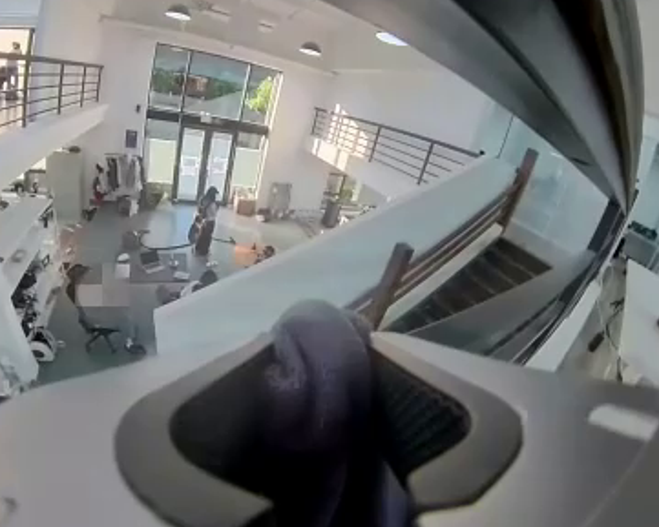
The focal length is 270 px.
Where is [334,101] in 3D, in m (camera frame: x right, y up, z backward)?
(0.163, 4.123, -6.181)

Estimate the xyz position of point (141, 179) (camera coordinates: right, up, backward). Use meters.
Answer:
(-4.511, 1.847, -5.529)

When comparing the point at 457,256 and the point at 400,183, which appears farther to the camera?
the point at 400,183

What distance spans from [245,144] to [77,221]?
4.502 meters

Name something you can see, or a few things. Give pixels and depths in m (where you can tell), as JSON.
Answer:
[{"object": "handrail", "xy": [464, 232], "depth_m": 2.905}, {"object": "dark blue-grey cloth", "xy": [313, 425]}]

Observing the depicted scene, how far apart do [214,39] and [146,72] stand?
1.716 metres

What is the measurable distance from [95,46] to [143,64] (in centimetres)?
110.8

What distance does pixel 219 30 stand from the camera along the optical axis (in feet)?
13.960

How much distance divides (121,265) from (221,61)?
5189 millimetres

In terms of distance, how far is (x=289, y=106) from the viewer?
6.419 meters

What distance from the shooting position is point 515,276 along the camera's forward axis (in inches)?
116.57

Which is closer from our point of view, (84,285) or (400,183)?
(84,285)

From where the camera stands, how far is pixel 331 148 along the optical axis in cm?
620.6

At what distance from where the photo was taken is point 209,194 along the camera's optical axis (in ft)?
15.935

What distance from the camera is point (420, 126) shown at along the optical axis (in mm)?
4262

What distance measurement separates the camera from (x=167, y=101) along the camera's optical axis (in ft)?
16.542

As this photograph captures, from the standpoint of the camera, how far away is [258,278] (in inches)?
76.34

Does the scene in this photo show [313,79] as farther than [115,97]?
Yes
